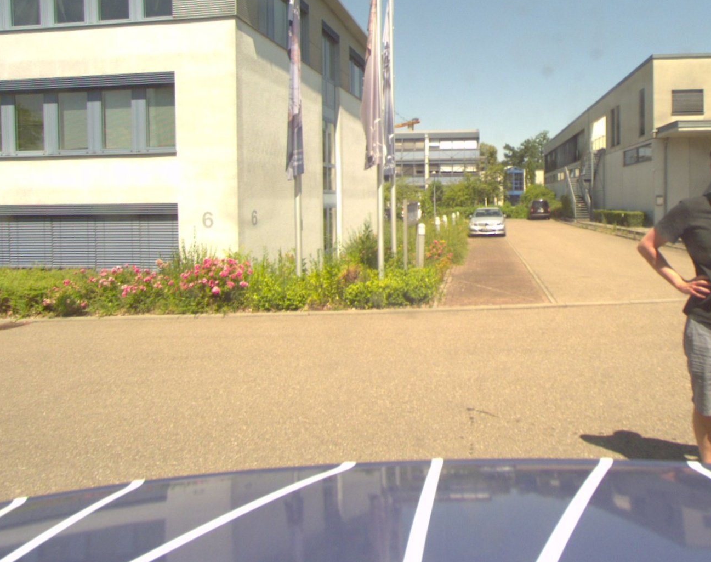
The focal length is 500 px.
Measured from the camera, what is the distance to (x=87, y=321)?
9.40m

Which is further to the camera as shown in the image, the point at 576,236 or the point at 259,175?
the point at 576,236

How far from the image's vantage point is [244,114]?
12500 mm

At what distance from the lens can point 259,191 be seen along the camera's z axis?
13430 millimetres

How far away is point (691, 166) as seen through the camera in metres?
23.1

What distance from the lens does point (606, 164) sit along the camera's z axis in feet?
109

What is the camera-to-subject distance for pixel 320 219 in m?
17.6

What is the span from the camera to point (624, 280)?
9.77 metres

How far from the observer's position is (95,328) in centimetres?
910

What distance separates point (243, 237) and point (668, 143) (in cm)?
2243

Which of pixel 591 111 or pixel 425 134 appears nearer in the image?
pixel 591 111

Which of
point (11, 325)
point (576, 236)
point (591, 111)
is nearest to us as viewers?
point (11, 325)

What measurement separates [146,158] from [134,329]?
566 centimetres

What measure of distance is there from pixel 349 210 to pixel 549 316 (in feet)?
45.7

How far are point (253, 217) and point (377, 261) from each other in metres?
5.33

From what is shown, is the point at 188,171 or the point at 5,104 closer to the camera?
the point at 188,171

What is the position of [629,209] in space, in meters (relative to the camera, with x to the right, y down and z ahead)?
(17.11, -4.32, 28.36)

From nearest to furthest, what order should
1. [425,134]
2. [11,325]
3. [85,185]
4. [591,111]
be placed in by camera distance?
1. [11,325]
2. [85,185]
3. [591,111]
4. [425,134]

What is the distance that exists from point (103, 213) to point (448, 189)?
3962 centimetres

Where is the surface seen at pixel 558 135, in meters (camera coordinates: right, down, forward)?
(23.99, -16.82, 53.55)

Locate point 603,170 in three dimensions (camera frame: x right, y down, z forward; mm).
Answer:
(18719, -8075, 34137)

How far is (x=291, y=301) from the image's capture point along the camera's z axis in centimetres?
855

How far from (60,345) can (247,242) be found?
17.8ft
